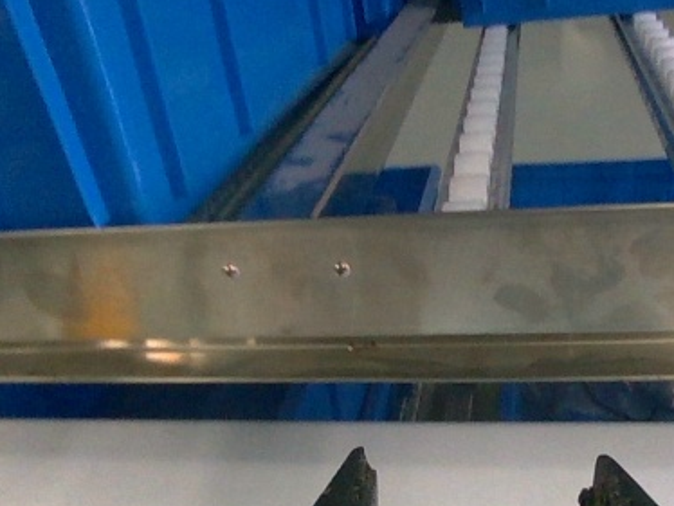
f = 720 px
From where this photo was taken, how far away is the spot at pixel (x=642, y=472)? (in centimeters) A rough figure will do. Its depth is about 39 centimeters.
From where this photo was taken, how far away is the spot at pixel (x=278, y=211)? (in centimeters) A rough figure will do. Its depth is about 35 centimeters.
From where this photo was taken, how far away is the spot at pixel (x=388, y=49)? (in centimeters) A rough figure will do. Its depth is about 63 centimeters.
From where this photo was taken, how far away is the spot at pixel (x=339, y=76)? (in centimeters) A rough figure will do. Its depth is about 63 centimeters.
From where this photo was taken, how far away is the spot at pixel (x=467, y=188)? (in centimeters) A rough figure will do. Its depth is about 39 centimeters.
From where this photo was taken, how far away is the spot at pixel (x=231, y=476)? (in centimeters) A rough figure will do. Its depth is about 45 centimeters.
